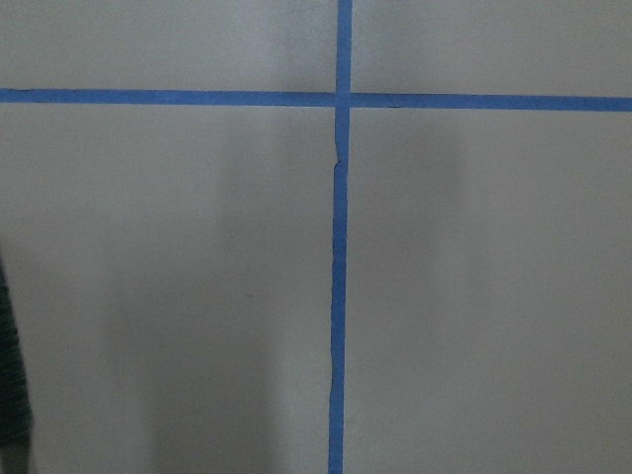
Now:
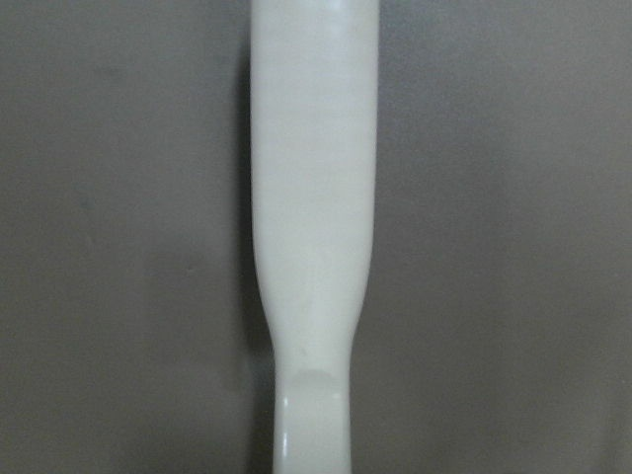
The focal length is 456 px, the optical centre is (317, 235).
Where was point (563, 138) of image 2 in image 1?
[143, 311]
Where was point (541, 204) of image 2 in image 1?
[140, 354]
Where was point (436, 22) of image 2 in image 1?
[49, 260]
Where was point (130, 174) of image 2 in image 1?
out of view
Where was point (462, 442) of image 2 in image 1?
out of view
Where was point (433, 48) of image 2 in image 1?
[51, 276]
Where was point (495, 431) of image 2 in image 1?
out of view
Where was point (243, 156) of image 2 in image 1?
out of view
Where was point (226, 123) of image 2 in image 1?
out of view
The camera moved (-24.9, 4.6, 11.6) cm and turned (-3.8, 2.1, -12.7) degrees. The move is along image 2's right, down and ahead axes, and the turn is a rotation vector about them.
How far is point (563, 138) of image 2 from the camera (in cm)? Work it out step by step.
In image 1: (143, 311)
Lens distortion: small
With the camera's turn undone = (143, 311) rotated by (3.8, -2.1, 12.7) degrees = (116, 239)
Shift in x = 116 - 563 = -447 px
Pixels from centre = 116 - 317 = -201 px
Depth = (focal length * move right - pixels from centre * move ahead) / shift = (456 * (-24.9) - (-201) * 11.6) / (-447) = (-11354.4 - (-2331.6)) / (-447) = -9022.8 / (-447) = 20.2 cm
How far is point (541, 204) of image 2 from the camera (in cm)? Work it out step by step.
In image 1: (140, 354)
Lens distortion: small
With the camera's turn undone = (140, 354) rotated by (3.8, -2.1, 12.7) degrees = (104, 281)
Shift in x = 104 - 541 = -437 px
Pixels from centre = 104 - 317 = -213 px
Depth = (focal length * move right - pixels from centre * move ahead) / shift = (456 * (-24.9) - (-213) * 11.6) / (-437) = (-11354.4 - (-2470.8)) / (-437) = -8883.6 / (-437) = 20.3 cm
